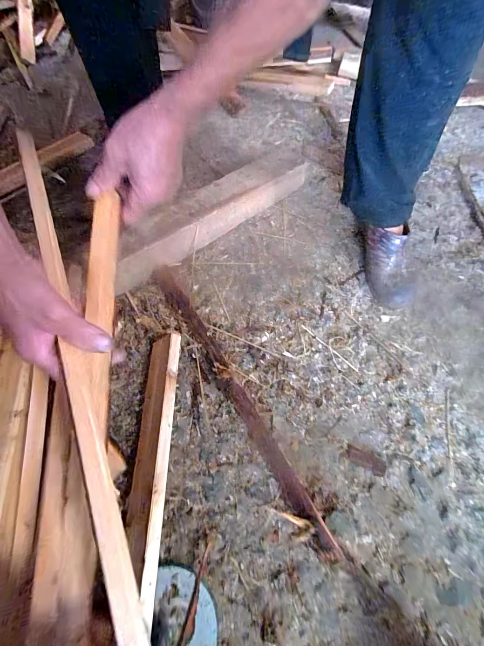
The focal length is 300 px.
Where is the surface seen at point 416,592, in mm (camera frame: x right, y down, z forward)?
(200, 308, 345)

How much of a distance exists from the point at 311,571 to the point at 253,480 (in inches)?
4.60

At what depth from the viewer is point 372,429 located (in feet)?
1.416

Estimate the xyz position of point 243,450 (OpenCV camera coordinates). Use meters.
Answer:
(0.003, 0.174, 0.414)

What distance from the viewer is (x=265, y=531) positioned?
37.3 cm

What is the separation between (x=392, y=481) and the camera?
40.0cm

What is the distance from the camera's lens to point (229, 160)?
0.689 metres

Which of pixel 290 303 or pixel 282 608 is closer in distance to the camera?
pixel 282 608

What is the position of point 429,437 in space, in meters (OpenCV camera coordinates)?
(0.265, 0.161, 0.425)

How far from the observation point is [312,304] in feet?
1.698

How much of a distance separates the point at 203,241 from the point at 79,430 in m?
0.399

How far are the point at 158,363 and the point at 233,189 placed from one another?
1.099 feet

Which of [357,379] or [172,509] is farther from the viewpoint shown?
[357,379]

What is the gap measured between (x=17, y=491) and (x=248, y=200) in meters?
0.520

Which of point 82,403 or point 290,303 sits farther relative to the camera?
point 290,303

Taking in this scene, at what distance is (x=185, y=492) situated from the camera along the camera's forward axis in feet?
1.285

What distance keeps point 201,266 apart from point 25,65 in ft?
2.862

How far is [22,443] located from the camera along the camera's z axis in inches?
13.23

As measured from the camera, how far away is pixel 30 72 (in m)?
0.855

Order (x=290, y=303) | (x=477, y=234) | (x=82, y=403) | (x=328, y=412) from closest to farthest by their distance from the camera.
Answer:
1. (x=82, y=403)
2. (x=328, y=412)
3. (x=290, y=303)
4. (x=477, y=234)

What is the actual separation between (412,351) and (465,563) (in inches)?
10.67

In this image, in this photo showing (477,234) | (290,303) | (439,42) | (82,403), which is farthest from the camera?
(477,234)

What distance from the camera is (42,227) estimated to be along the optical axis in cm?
31.9
